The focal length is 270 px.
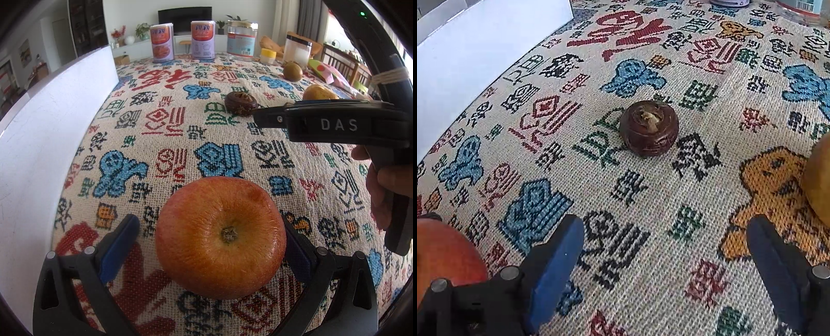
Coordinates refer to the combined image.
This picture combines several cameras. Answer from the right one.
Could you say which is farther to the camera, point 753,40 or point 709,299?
point 753,40

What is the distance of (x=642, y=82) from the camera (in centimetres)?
22.8

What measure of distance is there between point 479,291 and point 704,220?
4.64 inches

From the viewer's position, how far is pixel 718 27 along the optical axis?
10.93 inches

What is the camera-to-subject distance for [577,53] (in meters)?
0.284

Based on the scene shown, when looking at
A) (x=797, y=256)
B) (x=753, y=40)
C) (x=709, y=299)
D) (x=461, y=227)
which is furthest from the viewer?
(x=753, y=40)

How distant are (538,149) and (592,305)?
0.124 m

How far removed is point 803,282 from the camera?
62 millimetres

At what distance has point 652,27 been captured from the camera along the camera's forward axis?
0.975 feet

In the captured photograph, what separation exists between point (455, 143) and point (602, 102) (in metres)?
0.159

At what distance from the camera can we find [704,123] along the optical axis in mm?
184

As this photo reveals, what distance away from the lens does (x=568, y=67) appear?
0.270 metres

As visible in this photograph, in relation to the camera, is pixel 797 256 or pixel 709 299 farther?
pixel 709 299

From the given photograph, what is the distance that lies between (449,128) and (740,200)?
0.961 ft

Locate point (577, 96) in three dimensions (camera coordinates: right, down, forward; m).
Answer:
(-0.042, -0.063, 0.234)

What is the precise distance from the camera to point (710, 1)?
326mm

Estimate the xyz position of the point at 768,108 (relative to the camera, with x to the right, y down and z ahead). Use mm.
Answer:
(113, -45, 184)

